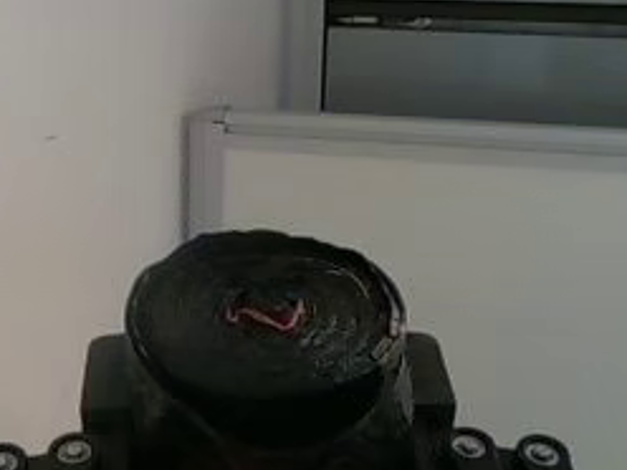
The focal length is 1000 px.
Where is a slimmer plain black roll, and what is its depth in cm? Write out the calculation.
Pixel: (266, 334)
Edge pixels: (139, 415), (407, 400)
Size in pixels = √((407 − 139)² + (415 − 400)²) = 268 px
Actual size ≈ 4.3 cm
Depth = focal length × actual size ÷ size in pixels = 1000 × 4.3 ÷ 268 = 16.0 cm
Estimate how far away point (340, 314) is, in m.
0.165
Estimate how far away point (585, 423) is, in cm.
83.4
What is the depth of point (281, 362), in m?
0.157
